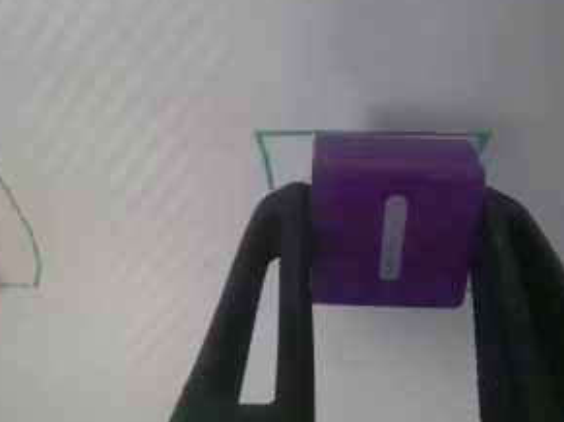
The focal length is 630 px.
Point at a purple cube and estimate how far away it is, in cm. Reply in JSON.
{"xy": [396, 182], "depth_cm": 11.1}
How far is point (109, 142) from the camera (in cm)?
14.6
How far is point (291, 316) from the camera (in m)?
0.093
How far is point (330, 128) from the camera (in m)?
0.144
